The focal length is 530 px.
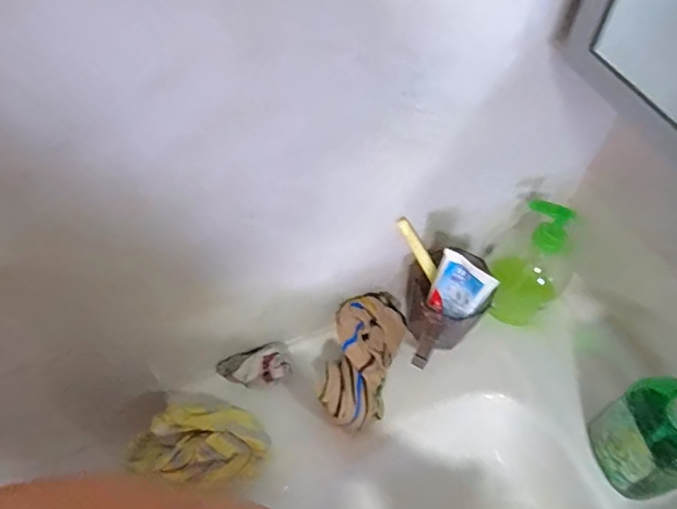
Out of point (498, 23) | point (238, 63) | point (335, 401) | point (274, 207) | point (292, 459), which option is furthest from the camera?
point (292, 459)

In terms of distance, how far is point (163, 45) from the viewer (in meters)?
0.285

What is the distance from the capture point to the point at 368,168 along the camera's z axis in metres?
0.406

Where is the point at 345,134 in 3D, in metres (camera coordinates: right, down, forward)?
(0.005, -0.083, 0.371)

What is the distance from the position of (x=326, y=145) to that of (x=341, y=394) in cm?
25.5

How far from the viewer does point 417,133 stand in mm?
398

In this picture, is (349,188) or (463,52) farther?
(349,188)

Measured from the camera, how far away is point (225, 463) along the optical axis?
484mm

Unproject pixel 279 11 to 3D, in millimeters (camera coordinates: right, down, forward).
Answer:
(-32, -131, 289)

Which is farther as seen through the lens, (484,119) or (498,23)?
(484,119)

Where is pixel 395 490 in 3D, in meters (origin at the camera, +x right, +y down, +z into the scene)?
(0.062, 0.255, 0.578)

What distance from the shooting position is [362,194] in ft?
1.403

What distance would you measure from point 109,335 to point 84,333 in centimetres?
2.1

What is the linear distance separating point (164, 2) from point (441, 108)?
20.3 cm

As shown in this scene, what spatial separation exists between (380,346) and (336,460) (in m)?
0.139

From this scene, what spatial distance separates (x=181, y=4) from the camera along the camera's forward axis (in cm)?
26.9

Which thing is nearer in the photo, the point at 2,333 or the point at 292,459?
the point at 2,333

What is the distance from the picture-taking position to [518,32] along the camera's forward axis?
0.358 m

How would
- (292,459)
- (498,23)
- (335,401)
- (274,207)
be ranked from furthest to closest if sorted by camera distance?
1. (292,459)
2. (335,401)
3. (274,207)
4. (498,23)

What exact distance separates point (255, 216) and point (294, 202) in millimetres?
31

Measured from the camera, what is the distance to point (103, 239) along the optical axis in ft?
1.223

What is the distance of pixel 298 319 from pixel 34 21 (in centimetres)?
37.0

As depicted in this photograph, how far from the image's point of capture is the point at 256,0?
0.918ft
